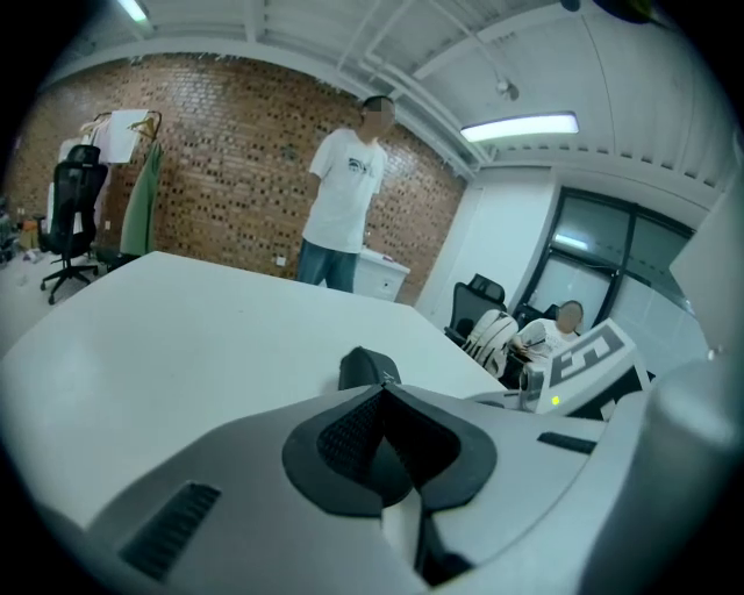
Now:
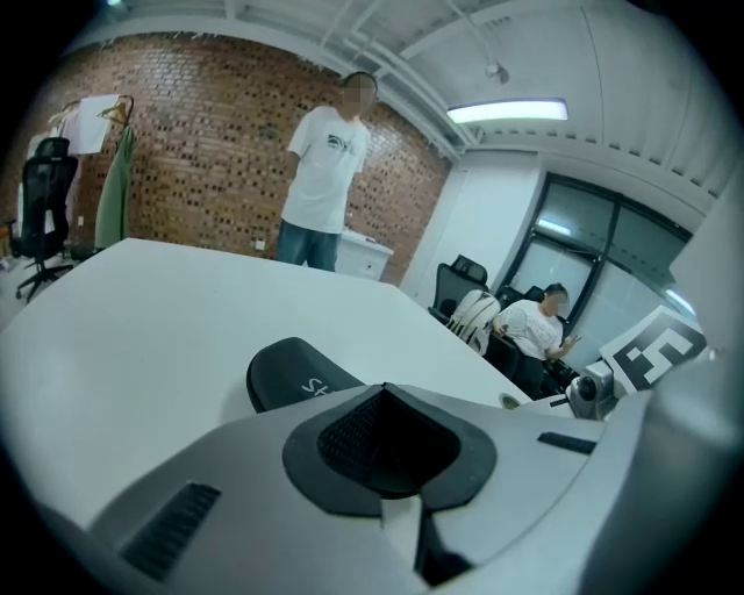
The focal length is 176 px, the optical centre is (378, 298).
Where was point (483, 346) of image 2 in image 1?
[500, 368]
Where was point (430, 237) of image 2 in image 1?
[447, 256]
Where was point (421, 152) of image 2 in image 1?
[436, 172]
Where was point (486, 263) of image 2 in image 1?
[503, 281]
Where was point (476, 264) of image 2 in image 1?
[493, 283]
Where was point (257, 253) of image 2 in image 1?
[277, 270]
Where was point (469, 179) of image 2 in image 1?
[484, 197]
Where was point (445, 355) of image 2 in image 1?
[461, 379]
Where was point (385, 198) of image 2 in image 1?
[402, 217]
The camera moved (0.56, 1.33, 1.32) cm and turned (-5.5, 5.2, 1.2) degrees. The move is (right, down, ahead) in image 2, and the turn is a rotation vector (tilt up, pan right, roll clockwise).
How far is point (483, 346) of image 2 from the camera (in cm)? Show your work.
Same point in image 1: (500, 368)
Lens distortion: too large to triangulate
Estimated depth: about 93.2 cm
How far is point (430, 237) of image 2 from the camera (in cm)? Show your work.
Same point in image 1: (447, 256)
Lens distortion: small
With the camera's turn undone = (447, 256) rotated by (5.5, -5.2, -1.2) degrees = (430, 238)
Disparity in y = 238 - 237 = 1 px, too small to triangulate
Estimated depth: about 253.2 cm
